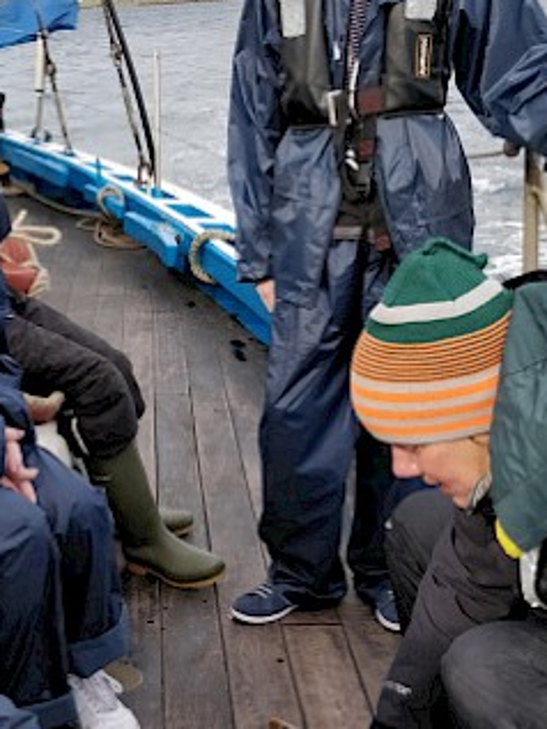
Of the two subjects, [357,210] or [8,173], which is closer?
[357,210]

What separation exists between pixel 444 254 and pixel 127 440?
145cm

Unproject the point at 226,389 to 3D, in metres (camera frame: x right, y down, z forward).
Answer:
(-0.19, 0.10, 4.58)

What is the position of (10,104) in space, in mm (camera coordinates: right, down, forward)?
(-5688, -5582, 24957)

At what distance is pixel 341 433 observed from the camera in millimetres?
2793

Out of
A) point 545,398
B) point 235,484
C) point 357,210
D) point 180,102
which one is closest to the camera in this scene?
point 545,398

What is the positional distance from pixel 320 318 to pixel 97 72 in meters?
33.5

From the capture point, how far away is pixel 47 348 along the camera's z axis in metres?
2.88

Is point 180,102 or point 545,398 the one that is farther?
point 180,102

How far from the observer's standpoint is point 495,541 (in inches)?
74.4

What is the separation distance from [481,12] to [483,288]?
4.08 feet

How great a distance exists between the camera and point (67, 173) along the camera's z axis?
769 centimetres

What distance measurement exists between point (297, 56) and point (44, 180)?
5709 millimetres

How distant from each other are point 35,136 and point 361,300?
672 centimetres

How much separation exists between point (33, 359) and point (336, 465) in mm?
808

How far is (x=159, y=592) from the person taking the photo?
118 inches

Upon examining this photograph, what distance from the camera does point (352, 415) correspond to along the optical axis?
2798 mm

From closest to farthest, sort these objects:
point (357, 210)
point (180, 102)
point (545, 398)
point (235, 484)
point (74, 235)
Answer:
point (545, 398)
point (357, 210)
point (235, 484)
point (74, 235)
point (180, 102)

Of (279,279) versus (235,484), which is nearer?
(279,279)

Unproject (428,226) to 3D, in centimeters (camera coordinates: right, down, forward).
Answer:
(34, -30, 263)

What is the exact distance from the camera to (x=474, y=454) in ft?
5.21

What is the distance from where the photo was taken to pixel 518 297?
4.94 ft

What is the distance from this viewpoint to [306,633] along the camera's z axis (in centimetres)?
278
